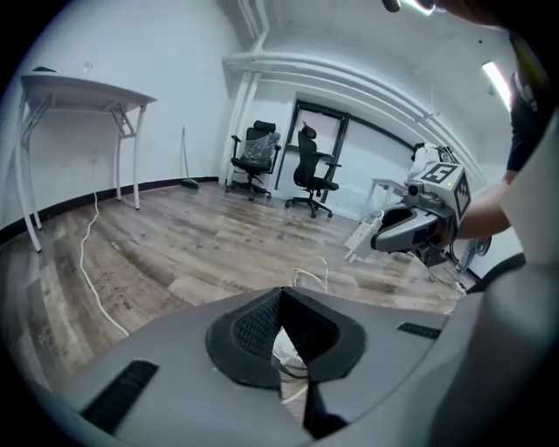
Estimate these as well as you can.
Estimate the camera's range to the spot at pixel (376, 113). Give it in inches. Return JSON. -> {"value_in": 62}
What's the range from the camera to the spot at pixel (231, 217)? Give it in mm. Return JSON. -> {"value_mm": 1013}
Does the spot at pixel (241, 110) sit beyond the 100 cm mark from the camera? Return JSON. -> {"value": true}
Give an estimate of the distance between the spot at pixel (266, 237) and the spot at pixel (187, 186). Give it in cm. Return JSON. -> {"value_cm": 144}
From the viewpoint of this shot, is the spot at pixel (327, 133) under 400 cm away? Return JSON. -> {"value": true}
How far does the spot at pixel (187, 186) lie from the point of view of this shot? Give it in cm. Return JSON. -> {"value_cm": 151}
